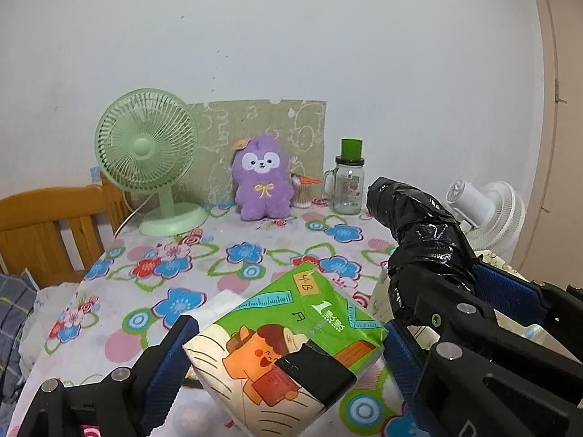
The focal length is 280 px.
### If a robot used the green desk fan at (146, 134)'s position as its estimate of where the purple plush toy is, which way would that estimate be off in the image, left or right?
left

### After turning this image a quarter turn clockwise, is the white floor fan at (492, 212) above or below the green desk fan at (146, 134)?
below

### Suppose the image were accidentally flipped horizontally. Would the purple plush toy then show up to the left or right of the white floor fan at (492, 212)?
right

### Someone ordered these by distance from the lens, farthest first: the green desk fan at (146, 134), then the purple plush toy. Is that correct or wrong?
wrong

